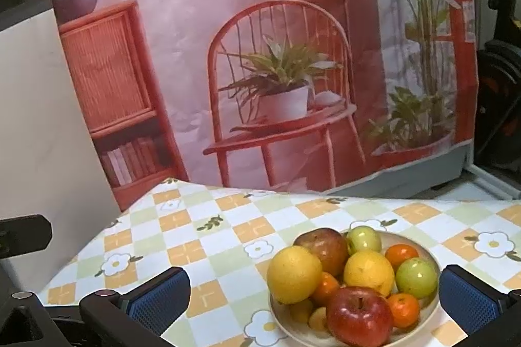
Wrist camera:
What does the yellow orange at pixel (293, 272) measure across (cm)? Probably around 6.3 centimetres.
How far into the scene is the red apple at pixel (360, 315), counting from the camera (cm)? Approximately 33.3 centimetres.
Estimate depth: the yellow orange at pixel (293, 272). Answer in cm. Maybe 37.4 centimetres.
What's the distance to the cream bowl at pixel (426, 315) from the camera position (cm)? 36.0 centimetres.
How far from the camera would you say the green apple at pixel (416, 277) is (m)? That's 0.384 metres.
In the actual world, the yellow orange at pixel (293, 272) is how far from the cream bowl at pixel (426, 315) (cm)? Close to 14.3 centimetres.
